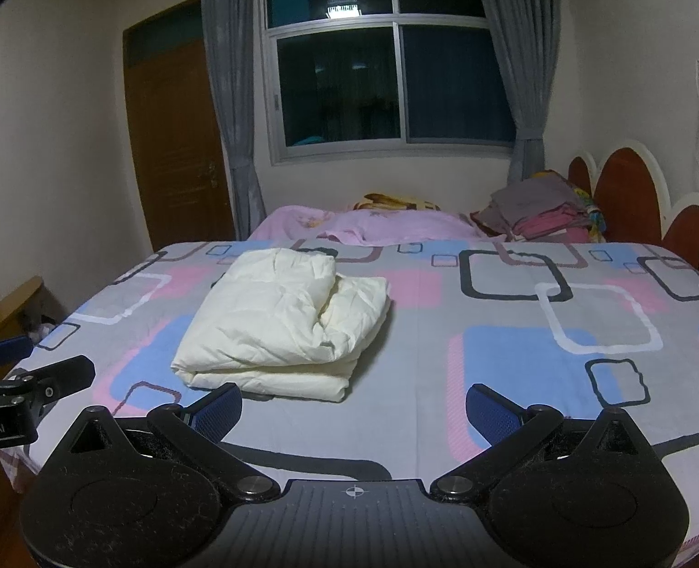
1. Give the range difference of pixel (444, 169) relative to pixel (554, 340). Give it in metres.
1.61 meters behind.
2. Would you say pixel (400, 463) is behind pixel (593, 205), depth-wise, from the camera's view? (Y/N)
N
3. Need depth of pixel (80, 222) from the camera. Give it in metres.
1.88 meters from the camera.
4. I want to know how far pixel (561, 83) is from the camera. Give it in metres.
1.66 meters or so.
